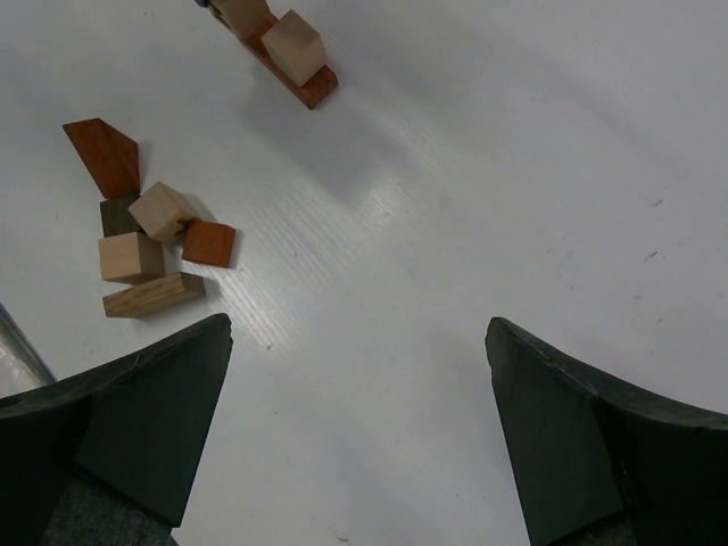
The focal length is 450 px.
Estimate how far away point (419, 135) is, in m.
0.322
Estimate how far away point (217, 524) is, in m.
0.304
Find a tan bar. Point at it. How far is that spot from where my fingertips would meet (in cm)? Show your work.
Where the fingertips would meet: at (357, 326), depth ≈ 14.9 cm
Tan bar: at (154, 295), depth ≈ 29.8 cm
Ahead = object depth − fingertip depth = 29.8 − 14.9 = 14.9 cm
Right of the fingertips ≈ -14.2 cm
Down from the fingertips ≈ -0.2 cm
Straight-line distance = √(ahead² + right² + down²) = √(14.9² + (-14.2)² + (-0.2)²) = 20.6 cm
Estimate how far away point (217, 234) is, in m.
0.315
